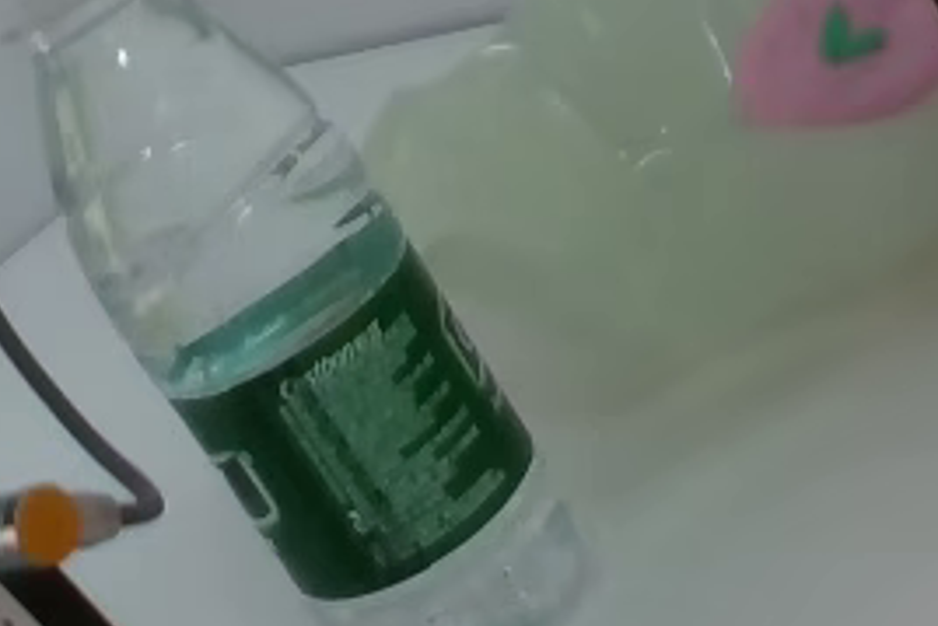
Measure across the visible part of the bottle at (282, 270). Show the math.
Real span ≈ 5.7 cm
Edge pixels: (142, 357), (387, 207)
Span in pixels = √((387 - 142)² + (357 - 207)²) = 287 px
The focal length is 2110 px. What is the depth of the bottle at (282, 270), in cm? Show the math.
Depth = focal length · real span / span in pixels = 2110 · 5.7 / 287 = 41.9 cm
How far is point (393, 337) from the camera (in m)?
0.414
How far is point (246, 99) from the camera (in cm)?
41.1
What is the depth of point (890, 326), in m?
0.463
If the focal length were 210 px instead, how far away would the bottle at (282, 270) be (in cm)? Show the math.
Depth = focal length · real span / span in pixels = 210 · 5.7 / 287 = 4.2 cm
